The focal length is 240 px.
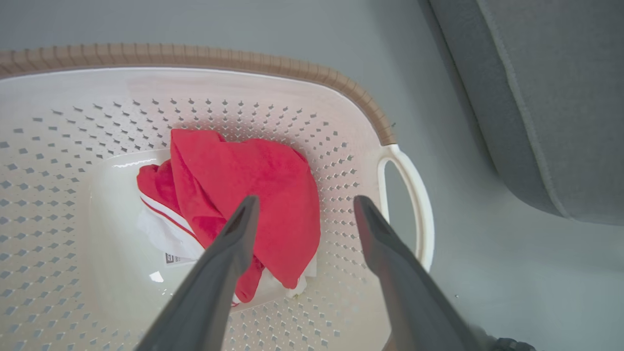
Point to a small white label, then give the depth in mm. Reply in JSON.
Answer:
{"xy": [177, 259], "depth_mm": 234}

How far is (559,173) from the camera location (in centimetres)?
26.4

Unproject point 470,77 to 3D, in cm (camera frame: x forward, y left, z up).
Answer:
(33.2, -22.6, 12.8)

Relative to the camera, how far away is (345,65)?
1.064 ft

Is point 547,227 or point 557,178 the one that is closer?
point 557,178

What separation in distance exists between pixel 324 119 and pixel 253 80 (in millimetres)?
63

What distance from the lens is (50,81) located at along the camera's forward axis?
0.374 ft

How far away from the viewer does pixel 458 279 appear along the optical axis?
1.191 ft

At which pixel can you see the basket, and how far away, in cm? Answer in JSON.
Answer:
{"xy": [341, 122], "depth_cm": 17.7}

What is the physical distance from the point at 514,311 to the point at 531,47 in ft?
1.44

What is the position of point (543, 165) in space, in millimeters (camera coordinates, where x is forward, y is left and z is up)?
(276, -280, 4)

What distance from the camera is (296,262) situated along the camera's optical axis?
0.20 m

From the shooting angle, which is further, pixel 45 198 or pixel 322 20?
pixel 322 20

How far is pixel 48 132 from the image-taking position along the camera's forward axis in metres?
0.16

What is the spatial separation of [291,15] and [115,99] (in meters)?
0.24

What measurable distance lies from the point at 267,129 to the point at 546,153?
319 mm

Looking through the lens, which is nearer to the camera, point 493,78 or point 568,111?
point 568,111

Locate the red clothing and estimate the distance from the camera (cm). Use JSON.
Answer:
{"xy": [276, 195], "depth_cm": 19.2}

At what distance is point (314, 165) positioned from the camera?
0.783 feet

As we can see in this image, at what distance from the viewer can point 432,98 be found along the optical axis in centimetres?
37.4
